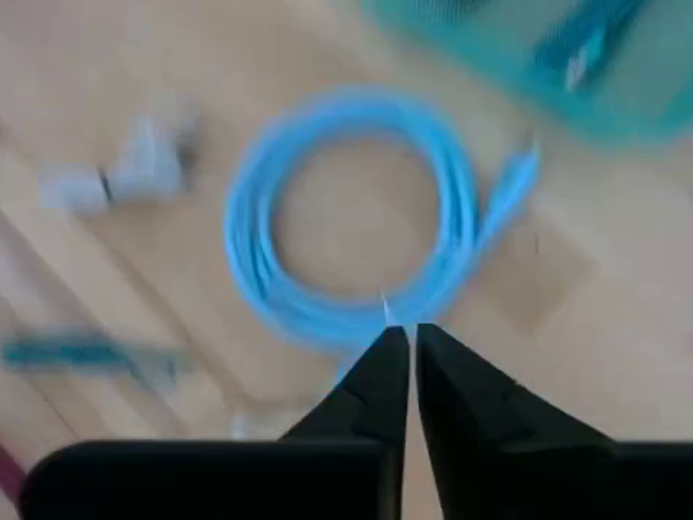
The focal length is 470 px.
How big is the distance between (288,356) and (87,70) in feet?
0.759

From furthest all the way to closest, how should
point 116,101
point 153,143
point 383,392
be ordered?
point 116,101
point 153,143
point 383,392

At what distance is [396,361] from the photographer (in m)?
0.082

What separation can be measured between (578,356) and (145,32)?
12.47 inches

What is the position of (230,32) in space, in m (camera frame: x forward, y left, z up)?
(0.280, 0.069, 0.135)

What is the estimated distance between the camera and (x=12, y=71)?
0.333 meters

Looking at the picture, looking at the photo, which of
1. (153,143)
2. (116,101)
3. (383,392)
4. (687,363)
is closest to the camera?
(383,392)

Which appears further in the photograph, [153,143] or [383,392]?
[153,143]

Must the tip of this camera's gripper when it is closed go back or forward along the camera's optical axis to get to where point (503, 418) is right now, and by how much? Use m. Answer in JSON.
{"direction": "back", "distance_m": 0.046}

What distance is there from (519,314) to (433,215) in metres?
0.066

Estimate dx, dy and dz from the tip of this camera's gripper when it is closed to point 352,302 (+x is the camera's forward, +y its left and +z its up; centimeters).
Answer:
(15.1, 1.0, -0.4)

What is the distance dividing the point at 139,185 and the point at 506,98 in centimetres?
20.8

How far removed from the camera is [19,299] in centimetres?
33.6

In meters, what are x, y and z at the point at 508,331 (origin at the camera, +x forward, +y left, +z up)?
(0.235, -0.083, -0.037)

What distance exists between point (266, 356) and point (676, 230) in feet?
0.731

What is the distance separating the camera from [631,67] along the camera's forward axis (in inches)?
8.47

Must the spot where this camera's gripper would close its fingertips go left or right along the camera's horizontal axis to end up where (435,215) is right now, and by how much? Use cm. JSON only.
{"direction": "right", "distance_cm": 3.3}

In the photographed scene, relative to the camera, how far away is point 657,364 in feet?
0.704

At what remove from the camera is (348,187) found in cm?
26.0

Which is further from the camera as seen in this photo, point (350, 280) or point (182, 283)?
point (182, 283)

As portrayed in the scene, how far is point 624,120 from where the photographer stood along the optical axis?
0.217 m

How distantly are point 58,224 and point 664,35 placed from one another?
37.1cm

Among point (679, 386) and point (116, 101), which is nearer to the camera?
point (679, 386)

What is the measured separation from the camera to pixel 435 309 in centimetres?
23.2

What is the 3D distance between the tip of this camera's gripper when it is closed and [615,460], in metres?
0.075

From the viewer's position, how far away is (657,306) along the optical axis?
21.4 centimetres

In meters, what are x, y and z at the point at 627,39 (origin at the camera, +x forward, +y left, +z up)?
(0.215, -0.133, 0.104)
